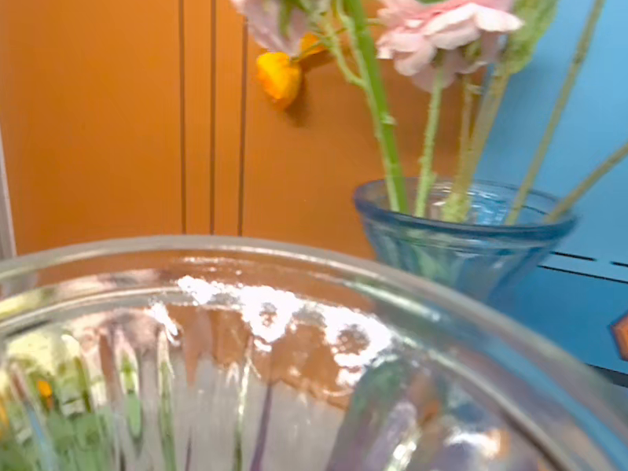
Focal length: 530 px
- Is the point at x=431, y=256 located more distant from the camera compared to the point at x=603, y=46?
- Nope
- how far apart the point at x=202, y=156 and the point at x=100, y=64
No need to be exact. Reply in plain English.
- Close to 16cm.
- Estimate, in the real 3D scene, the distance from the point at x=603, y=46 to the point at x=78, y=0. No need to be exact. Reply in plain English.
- About 49cm apart.
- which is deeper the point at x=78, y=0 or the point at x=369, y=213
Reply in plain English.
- The point at x=78, y=0, it's more distant.
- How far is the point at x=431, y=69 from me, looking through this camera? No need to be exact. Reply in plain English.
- Somewhere near 34cm.
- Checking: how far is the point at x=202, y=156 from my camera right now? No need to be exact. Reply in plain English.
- 55cm, roughly.
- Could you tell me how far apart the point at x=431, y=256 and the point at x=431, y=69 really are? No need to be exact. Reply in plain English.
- Straight line: 13cm.
